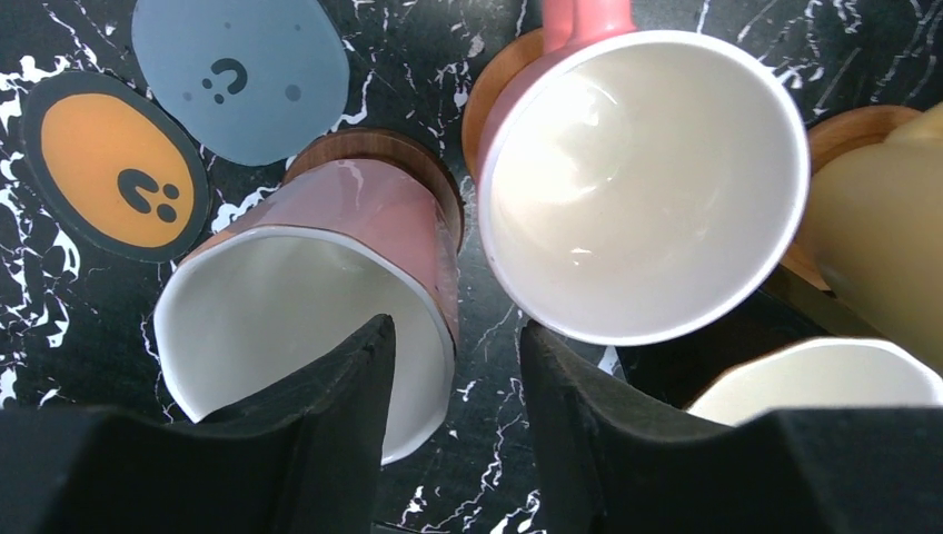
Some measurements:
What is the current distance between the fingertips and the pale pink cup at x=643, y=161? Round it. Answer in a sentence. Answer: The distance from the fingertips to the pale pink cup at x=643, y=161 is 10 cm.
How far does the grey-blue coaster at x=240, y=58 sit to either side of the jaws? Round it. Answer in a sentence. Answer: Compared with the fingertips, the grey-blue coaster at x=240, y=58 sits off to the side by 9 cm to the left.
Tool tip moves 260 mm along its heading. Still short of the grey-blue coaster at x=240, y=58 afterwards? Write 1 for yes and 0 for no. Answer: 0
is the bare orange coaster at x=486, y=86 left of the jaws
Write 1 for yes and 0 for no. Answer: 0
